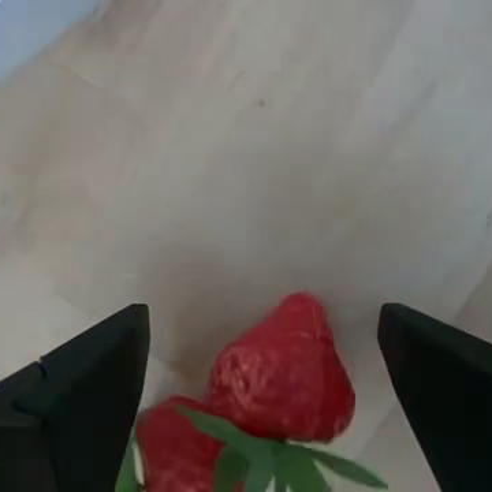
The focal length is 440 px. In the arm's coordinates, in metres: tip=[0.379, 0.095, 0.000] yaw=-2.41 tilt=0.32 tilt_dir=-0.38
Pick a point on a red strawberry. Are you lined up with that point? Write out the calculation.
Red strawberry: pixel (282, 376)
Spot straight below the gripper: (268, 327)
Offset right in the image: about 0.003 m
Offset up in the image: about -0.008 m
Image right, in the arm's axes = (cos(yaw), sin(yaw)) = (cos(-2.41), sin(-2.41)) = (-0.744, -0.668)
Image up, in the arm's axes = (-sin(yaw), cos(yaw)) = (0.668, -0.744)
Move = offset right * image right + offset up * image up = 0.003 * (-0.744, -0.668) + (-0.008) * (0.668, -0.744) = (-0.008, 0.004) m
New position = tip + move = (0.379, 0.095) + (-0.008, 0.004) = (0.371, 0.099) m
Distance to move = sqrt((-0.008)^2 + 0.004^2) = 0.009 m
Lined up (within 0.02 m)? 0.009 < 0.02, so yes
